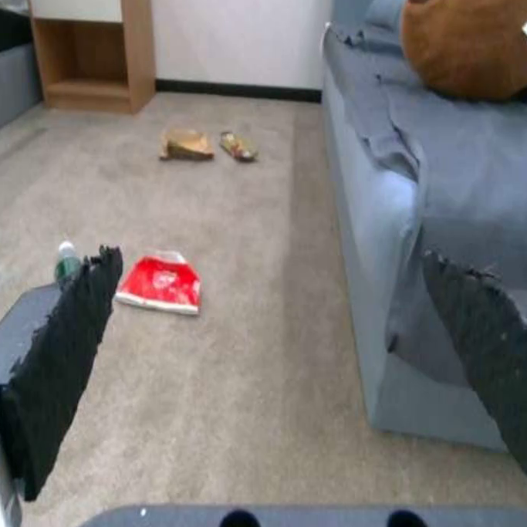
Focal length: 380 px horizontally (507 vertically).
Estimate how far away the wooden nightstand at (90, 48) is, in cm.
159.7
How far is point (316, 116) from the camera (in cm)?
170.9
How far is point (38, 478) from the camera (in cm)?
7.6
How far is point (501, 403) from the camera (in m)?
0.093
